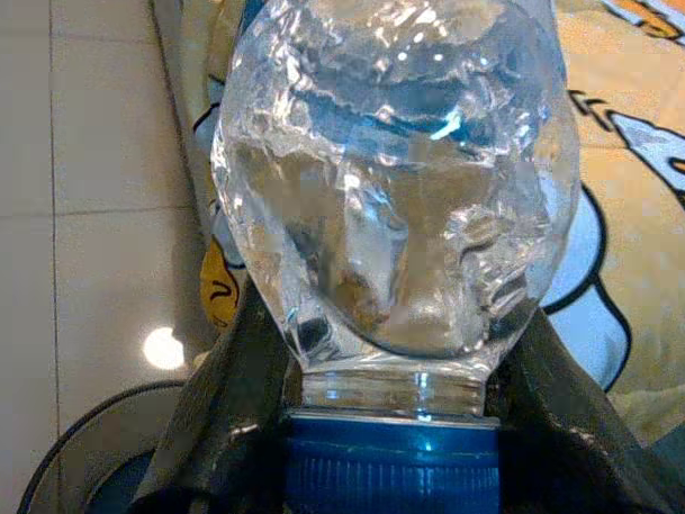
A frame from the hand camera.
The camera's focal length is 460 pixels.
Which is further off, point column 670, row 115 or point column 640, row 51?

point column 640, row 51

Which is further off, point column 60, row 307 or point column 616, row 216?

point column 60, row 307

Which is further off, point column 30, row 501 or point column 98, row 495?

point column 98, row 495

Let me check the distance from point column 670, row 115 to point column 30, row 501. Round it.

0.62 m

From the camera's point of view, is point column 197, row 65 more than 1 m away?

no

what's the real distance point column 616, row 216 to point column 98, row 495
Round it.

0.60 m

